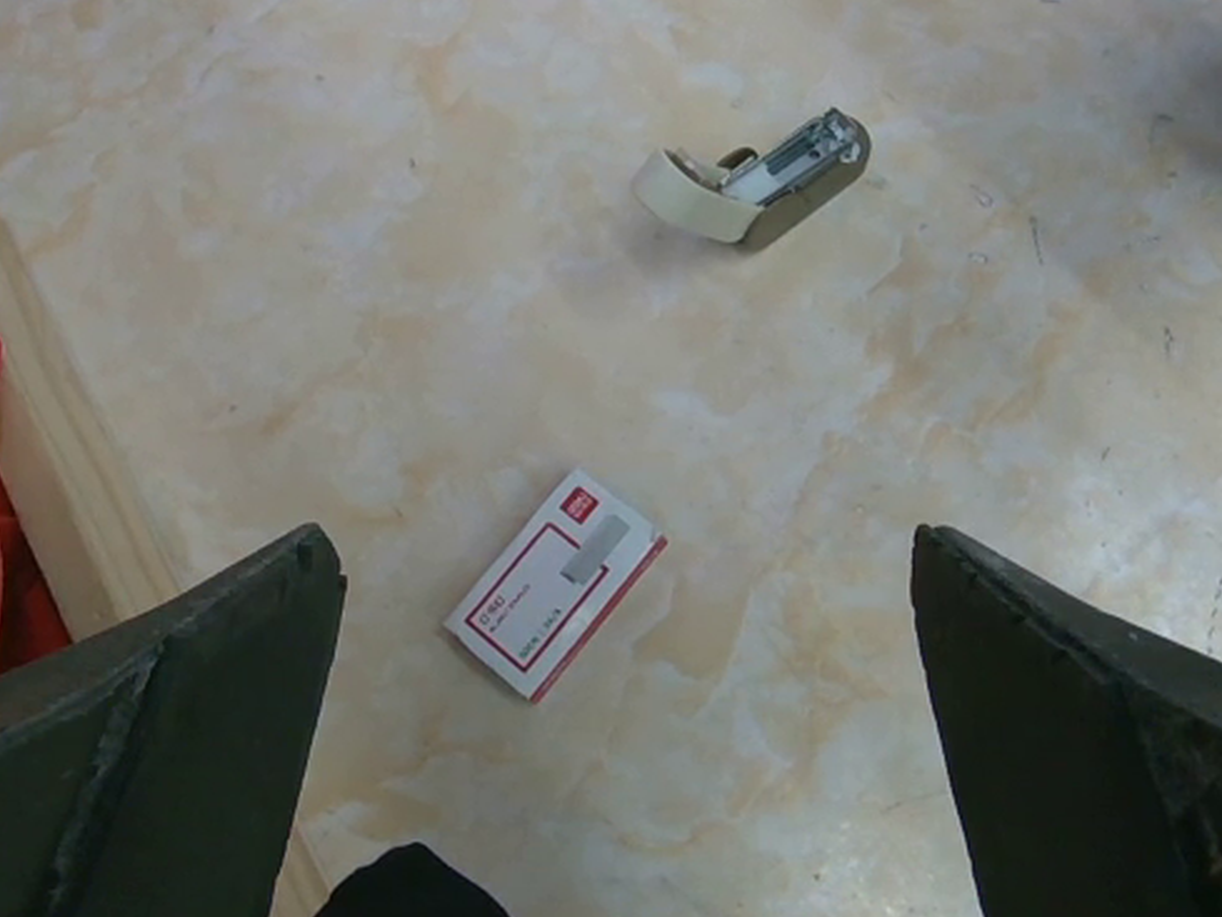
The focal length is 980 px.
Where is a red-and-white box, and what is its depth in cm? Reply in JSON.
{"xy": [588, 545], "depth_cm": 31.9}
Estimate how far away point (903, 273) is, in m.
0.348
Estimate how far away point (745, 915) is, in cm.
29.2
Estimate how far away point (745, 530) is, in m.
0.327
